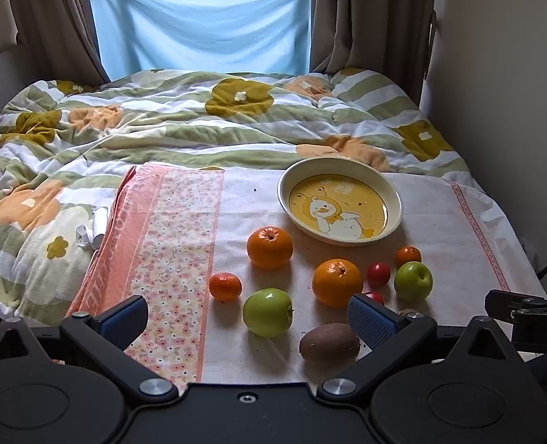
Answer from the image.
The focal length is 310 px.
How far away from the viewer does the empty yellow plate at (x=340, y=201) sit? 500 mm
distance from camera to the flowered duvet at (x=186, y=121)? 1047 mm
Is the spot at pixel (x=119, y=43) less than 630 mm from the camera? no
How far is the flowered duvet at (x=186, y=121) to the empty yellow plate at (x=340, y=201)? 763 mm
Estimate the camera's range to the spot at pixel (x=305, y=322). 356 mm
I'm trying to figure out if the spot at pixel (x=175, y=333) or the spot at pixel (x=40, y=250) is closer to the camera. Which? the spot at pixel (x=175, y=333)
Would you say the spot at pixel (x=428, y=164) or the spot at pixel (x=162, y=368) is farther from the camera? the spot at pixel (x=428, y=164)
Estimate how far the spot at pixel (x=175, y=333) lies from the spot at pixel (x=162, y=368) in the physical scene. 47 mm
